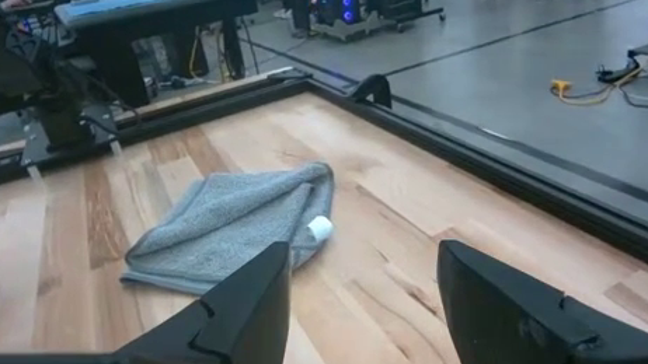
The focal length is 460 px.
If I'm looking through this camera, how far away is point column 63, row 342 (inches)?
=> 13.0
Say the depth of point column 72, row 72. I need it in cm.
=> 59.5
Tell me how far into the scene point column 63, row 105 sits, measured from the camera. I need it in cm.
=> 60.7
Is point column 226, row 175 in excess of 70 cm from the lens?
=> no
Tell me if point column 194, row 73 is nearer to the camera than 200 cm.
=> no
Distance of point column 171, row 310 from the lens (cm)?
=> 34.5
